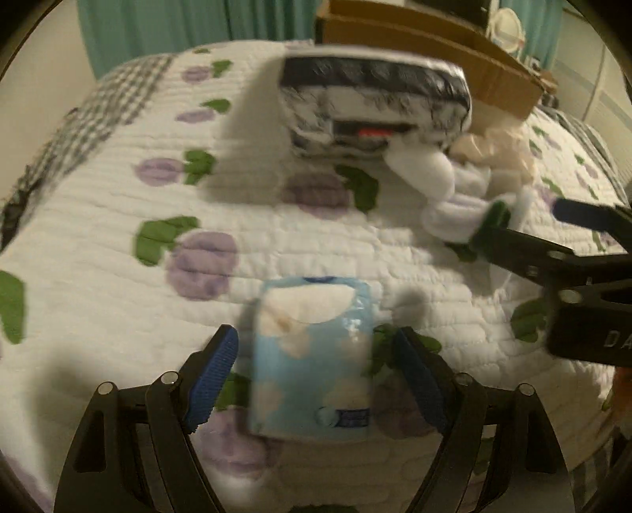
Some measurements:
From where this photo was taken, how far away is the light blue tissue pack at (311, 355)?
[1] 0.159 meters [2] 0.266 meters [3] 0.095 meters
[3] 0.095 meters
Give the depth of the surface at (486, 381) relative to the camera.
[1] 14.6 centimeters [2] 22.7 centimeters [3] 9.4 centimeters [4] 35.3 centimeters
[3] 9.4 centimeters
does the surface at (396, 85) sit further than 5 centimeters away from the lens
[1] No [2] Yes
[2] Yes
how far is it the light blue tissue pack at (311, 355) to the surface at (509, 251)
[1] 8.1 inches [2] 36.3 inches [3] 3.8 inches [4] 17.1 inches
[3] 3.8 inches
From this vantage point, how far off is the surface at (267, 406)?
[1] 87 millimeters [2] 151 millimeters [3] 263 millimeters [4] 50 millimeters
[1] 87 millimeters
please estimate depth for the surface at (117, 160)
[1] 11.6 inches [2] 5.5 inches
[2] 5.5 inches
